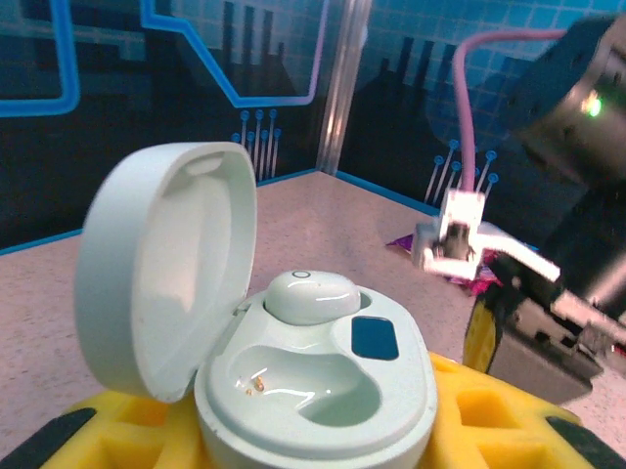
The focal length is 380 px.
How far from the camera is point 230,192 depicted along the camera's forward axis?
91 millimetres

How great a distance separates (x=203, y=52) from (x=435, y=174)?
49.5 centimetres

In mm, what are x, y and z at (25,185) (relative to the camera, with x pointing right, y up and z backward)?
(-342, 58, -449)

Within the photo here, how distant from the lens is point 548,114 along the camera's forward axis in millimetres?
178

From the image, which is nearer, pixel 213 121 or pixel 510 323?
pixel 510 323

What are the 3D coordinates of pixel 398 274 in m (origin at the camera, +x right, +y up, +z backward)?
(0.118, -0.055, -0.526)

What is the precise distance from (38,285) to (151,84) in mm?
299

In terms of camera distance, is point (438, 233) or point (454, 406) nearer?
point (454, 406)

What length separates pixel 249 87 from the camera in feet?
2.182

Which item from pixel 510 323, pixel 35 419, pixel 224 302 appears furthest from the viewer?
pixel 35 419

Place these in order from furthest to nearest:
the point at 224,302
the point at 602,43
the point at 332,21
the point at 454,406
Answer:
the point at 332,21 > the point at 602,43 > the point at 224,302 > the point at 454,406

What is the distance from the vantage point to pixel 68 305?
1.218 ft

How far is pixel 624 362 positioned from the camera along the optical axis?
197 mm

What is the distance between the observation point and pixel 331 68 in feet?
2.688

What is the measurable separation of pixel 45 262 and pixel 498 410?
0.489 meters

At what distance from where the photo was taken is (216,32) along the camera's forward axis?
22.49 inches

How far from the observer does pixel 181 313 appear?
2.78 inches

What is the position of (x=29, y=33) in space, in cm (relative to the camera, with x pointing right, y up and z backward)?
(-29.9, 21.1, -39.8)

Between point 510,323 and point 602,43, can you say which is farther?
point 510,323

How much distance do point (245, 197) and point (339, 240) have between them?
0.495m

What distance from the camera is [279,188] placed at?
29.11 inches

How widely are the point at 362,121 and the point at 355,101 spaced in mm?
48

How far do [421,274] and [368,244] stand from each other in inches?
3.70
